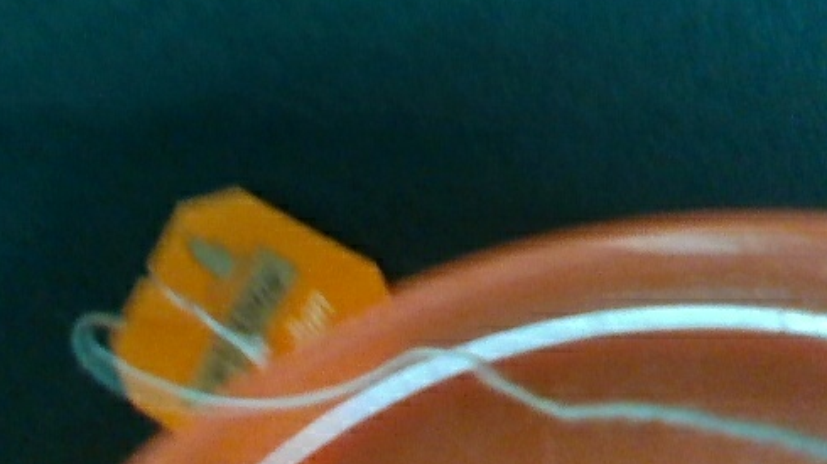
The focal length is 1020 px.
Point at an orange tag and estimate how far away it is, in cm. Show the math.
Pixel: (275, 280)
Opposite edges: (205, 390), (298, 222)
Span in the image = √((298 − 205)² + (390 − 222)²) = 192 px
Real span ≈ 2.3 cm
Distance = focal length × real span / span in the image = 1020 × 2.3 / 192 = 12.2 cm
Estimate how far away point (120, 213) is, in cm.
12.2
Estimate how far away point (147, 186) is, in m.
0.12
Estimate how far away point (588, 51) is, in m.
0.12
